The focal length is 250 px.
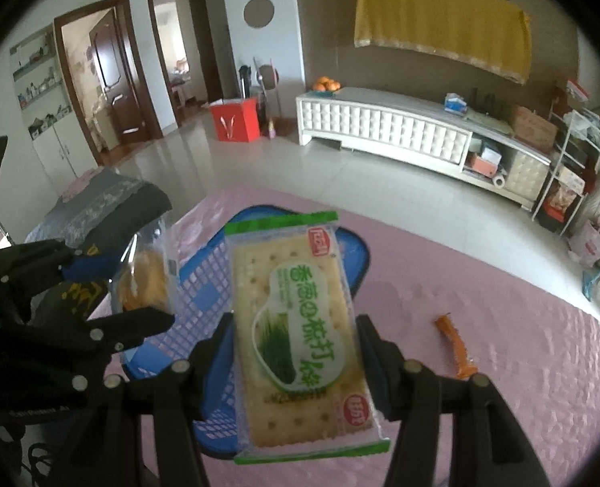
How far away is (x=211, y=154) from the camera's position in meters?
1.82

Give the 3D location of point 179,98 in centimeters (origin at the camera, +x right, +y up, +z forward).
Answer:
(-210.5, 260.6, 342.3)

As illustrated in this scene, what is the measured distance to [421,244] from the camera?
0.41m

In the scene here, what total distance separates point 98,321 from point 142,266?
0.151ft

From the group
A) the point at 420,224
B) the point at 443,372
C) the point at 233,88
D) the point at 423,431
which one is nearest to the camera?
the point at 423,431

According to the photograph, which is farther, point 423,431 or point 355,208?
point 355,208

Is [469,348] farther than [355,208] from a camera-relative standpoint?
No

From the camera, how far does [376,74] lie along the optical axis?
1.37 metres

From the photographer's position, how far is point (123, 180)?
76.4cm

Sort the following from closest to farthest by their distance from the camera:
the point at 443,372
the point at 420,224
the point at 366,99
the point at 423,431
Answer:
the point at 423,431
the point at 443,372
the point at 420,224
the point at 366,99

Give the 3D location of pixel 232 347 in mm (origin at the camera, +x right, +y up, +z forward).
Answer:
(-30, -46, 100)

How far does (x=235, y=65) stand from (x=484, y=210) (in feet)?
7.24

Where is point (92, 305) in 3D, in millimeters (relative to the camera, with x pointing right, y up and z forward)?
(-672, -192, 563)

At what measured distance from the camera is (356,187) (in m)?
1.32

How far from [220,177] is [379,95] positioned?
1185 millimetres

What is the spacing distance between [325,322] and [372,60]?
1.84m

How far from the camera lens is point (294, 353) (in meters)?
0.10

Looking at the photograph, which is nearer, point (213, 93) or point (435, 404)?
point (435, 404)

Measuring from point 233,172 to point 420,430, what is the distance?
167.7cm

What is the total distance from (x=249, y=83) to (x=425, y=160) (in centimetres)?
151.5

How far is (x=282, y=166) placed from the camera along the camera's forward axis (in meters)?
1.54

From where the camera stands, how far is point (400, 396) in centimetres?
6.3

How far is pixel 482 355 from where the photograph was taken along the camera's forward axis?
259mm
